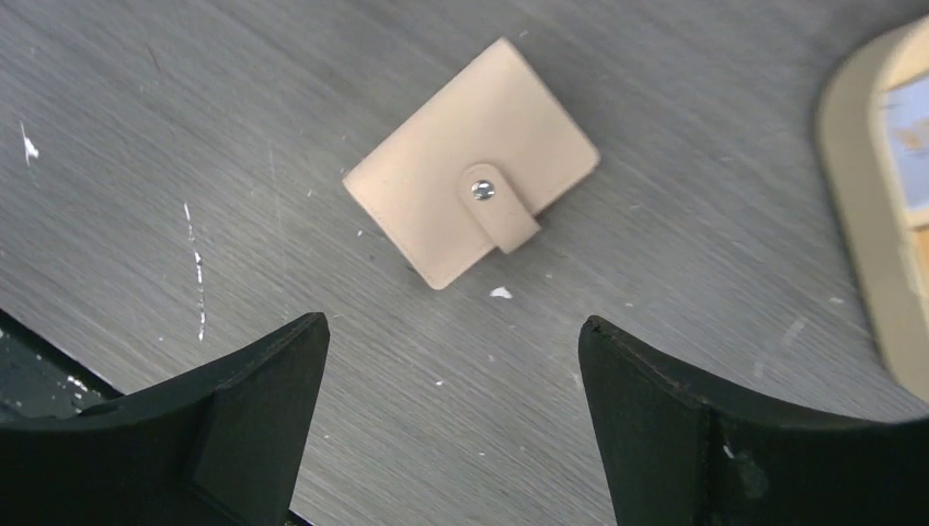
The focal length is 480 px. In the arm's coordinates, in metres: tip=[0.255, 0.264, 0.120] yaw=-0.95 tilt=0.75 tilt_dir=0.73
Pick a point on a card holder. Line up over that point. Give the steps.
Card holder: at (456, 183)
Spot straight below the gripper: (472, 277)
Offset right in the picture ≈ -0.007 m
Offset up in the picture ≈ 0.049 m
Picture right, in the arm's axes = (cos(yaw), sin(yaw)) = (cos(-0.95), sin(-0.95)) = (0.582, -0.813)
Picture up, in the arm's axes = (-sin(yaw), cos(yaw)) = (0.813, 0.582)
Move = offset right · picture right + offset up · picture up = -0.007 · (0.582, -0.813) + 0.049 · (0.813, 0.582) = (0.036, 0.034) m
Goal = tip + move = (0.255, 0.264) + (0.036, 0.034) = (0.291, 0.298) m
Length of the move = √(0.036² + 0.034²) = 0.050 m
Lined up before moving (within 0.02 m)? 0.050 ≥ 0.02, so no
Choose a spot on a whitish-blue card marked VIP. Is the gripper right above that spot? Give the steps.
Whitish-blue card marked VIP: at (907, 137)
Spot straight below the gripper: (472, 277)
Offset right in the picture ≈ 0.200 m
Offset up in the picture ≈ 0.068 m
Picture right, in the arm's axes = (cos(yaw), sin(yaw)) = (cos(-0.95), sin(-0.95)) = (0.582, -0.813)
Picture up, in the arm's axes = (-sin(yaw), cos(yaw)) = (0.813, 0.582)
Move = offset right · picture right + offset up · picture up = 0.200 · (0.582, -0.813) + 0.068 · (0.813, 0.582) = (0.172, -0.123) m
Goal = tip + move = (0.255, 0.264) + (0.172, -0.123) = (0.427, 0.141) m
Length of the move = √(0.172² + (-0.123)²) = 0.211 m
Lined up (within 0.02 m)? 0.211 ≥ 0.02, so no
